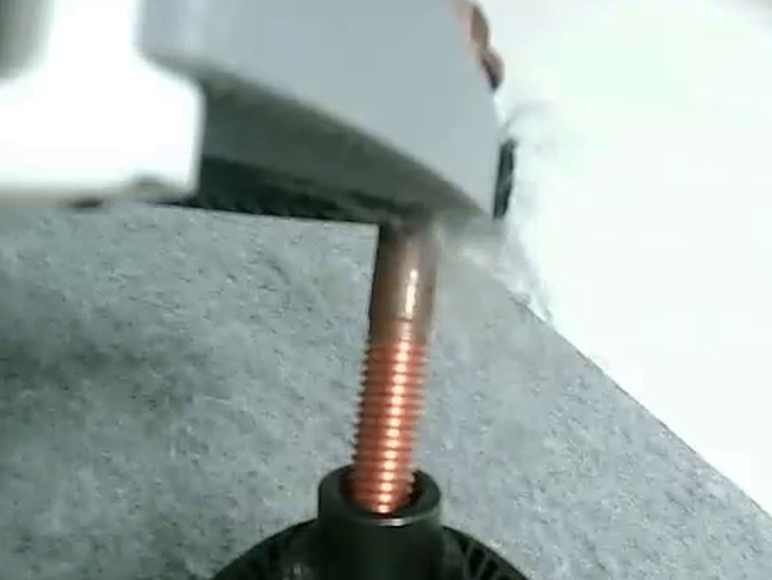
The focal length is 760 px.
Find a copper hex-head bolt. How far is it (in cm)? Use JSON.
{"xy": [404, 278], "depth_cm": 10.7}
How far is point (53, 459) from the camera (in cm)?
21.1
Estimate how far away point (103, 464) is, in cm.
21.9
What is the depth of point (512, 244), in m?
0.49
